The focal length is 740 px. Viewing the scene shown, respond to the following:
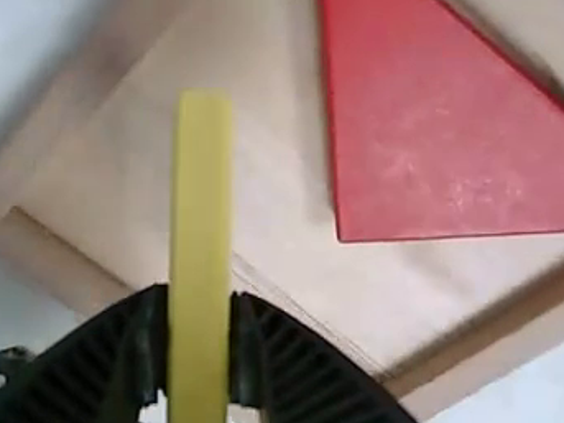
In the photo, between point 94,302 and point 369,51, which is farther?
point 94,302

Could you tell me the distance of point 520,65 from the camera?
14.1 centimetres

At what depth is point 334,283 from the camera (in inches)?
6.88

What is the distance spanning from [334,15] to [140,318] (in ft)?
0.21

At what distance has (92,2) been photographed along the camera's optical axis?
140 mm

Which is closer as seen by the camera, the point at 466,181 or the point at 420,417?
the point at 466,181

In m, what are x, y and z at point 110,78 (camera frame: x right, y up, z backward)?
(-0.034, 0.026, -0.145)

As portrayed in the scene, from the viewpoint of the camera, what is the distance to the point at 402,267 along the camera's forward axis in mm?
172

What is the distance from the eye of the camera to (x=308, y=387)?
0.10 metres

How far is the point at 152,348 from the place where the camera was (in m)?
0.12

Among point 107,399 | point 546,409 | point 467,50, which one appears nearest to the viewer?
point 107,399

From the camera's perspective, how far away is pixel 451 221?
155mm

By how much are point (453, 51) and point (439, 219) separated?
0.04m

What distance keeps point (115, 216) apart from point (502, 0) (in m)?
0.09

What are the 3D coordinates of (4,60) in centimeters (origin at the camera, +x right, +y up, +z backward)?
(-5.6, 3.1, -14.7)

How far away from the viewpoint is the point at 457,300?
176mm

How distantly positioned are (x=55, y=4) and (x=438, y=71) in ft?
0.24

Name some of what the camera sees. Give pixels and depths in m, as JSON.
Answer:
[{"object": "tray", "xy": [247, 9], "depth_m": 0.139}, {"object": "red triangle", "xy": [436, 122], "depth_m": 0.144}]
